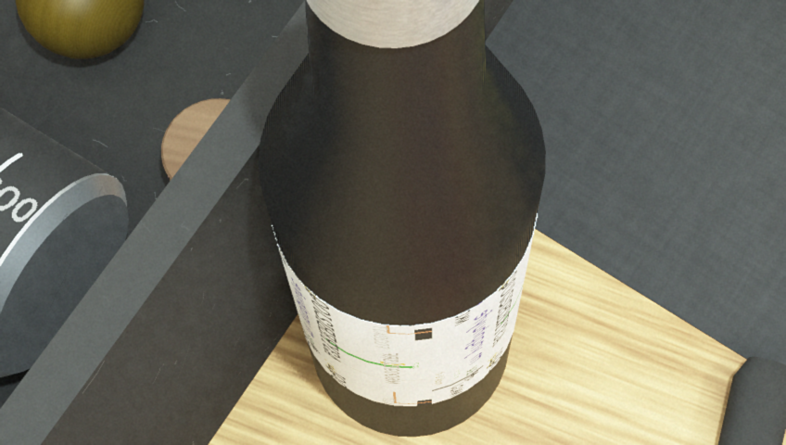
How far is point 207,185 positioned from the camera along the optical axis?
30.6cm

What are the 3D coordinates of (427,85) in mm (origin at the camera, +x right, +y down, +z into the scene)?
(6, -22, 226)

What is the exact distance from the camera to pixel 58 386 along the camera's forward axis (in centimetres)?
29.0

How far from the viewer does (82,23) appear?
0.42 meters

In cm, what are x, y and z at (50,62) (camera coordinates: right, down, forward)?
(-11.1, -5.2, 44.9)

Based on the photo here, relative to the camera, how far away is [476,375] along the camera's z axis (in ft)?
1.19

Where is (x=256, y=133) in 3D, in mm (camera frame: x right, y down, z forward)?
(-31, -20, 310)

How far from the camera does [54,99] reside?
1.458 feet

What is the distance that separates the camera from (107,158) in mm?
437

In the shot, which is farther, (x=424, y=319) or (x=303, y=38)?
(x=303, y=38)

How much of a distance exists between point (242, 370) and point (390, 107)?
18.2 cm

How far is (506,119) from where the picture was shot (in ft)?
0.86

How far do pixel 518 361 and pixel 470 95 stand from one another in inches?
7.31

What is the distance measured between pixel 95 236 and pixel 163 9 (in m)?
0.10

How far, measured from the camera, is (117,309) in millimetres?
296

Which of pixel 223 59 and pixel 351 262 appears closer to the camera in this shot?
pixel 351 262

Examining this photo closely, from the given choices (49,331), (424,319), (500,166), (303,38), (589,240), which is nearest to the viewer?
(500,166)

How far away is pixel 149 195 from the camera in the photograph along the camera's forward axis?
0.43 metres

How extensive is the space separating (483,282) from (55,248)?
137mm

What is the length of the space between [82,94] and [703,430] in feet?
0.72

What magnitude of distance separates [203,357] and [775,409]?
0.16 meters

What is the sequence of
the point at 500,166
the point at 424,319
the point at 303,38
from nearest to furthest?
the point at 500,166
the point at 424,319
the point at 303,38
